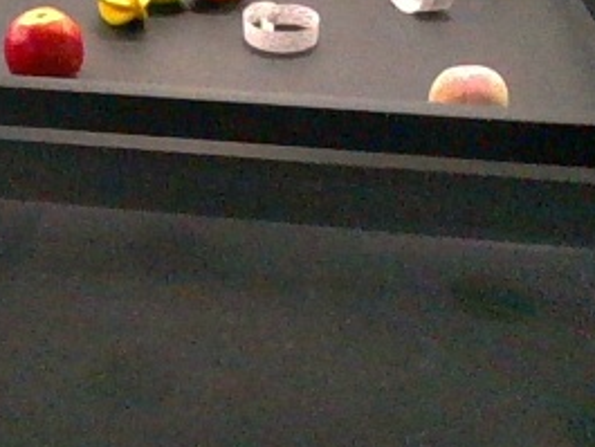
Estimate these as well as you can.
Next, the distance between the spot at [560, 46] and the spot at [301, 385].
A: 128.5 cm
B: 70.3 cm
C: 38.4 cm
B
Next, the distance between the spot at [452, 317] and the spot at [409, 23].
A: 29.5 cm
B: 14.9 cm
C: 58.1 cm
C
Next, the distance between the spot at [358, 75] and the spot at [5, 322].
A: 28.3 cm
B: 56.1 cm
B
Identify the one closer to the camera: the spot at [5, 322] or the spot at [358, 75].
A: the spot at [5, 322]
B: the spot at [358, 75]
A
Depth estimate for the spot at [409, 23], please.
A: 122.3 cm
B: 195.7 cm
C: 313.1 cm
A
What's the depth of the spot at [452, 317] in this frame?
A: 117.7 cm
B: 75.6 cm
B
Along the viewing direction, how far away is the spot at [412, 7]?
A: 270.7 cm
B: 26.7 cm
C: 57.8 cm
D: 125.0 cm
D
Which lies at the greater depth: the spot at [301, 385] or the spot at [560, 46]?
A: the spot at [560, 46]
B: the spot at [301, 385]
A
